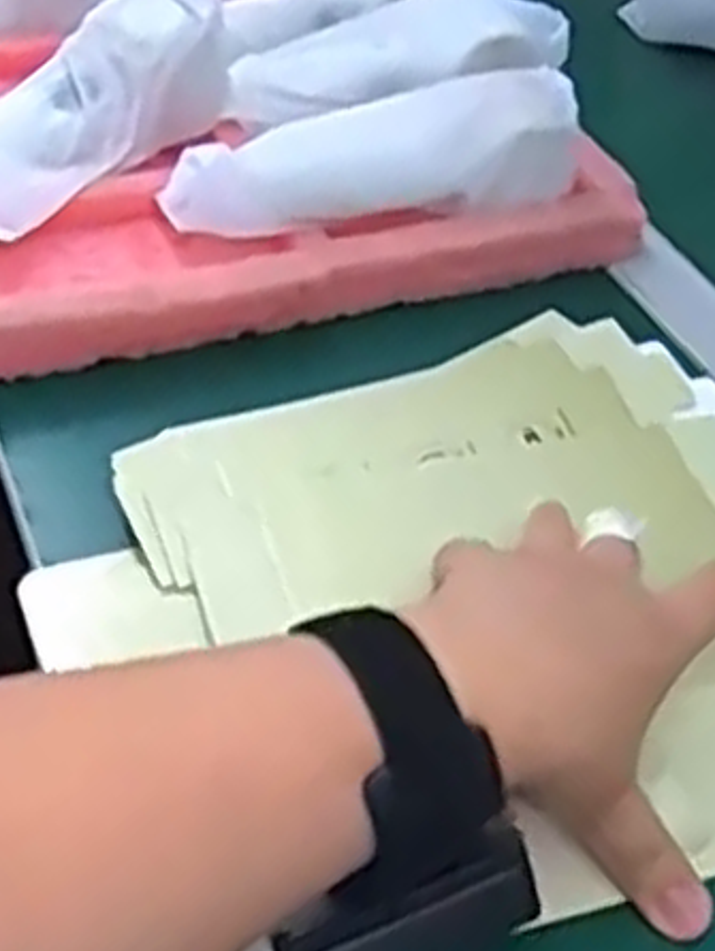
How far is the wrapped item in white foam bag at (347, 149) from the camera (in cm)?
65.9
